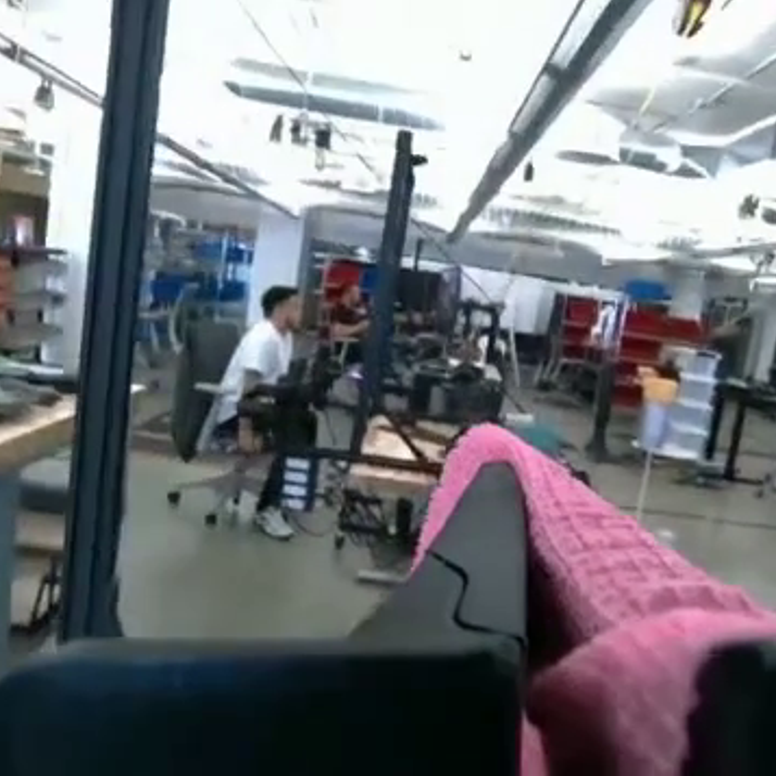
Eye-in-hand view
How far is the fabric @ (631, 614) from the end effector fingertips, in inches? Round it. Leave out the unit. 2
